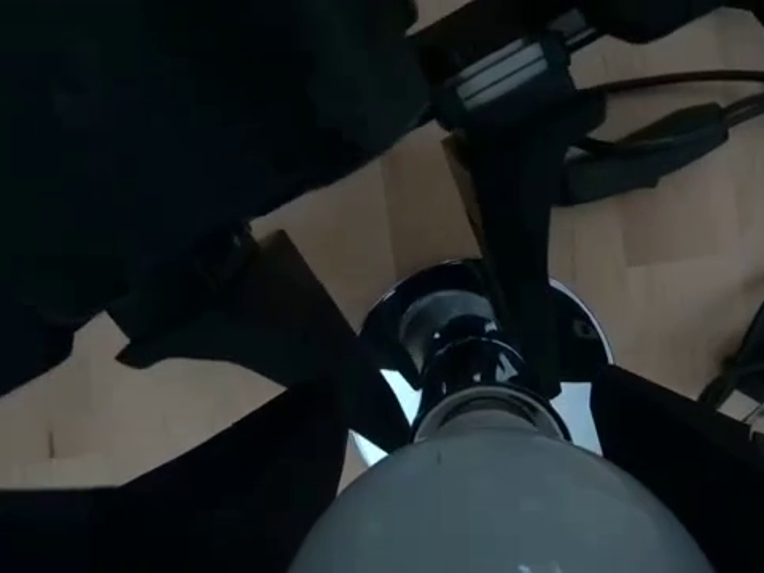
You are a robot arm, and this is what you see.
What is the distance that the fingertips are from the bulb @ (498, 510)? 2.1in
